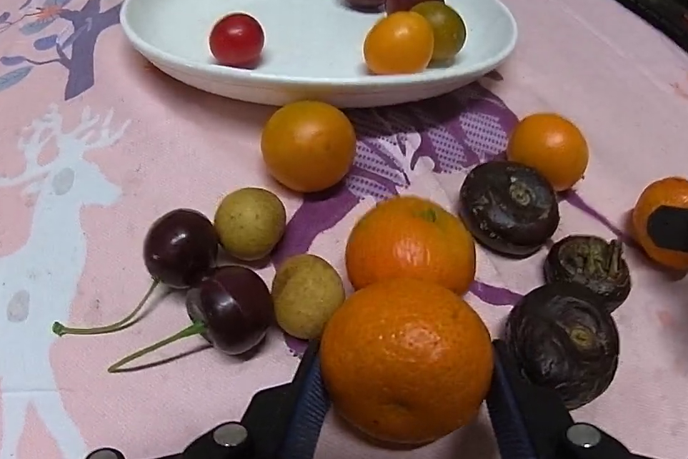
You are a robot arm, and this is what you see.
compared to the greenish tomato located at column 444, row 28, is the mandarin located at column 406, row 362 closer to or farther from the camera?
closer

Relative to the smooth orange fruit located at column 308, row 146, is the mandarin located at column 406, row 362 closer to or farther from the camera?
closer

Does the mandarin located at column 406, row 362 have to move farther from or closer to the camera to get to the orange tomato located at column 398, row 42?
farther

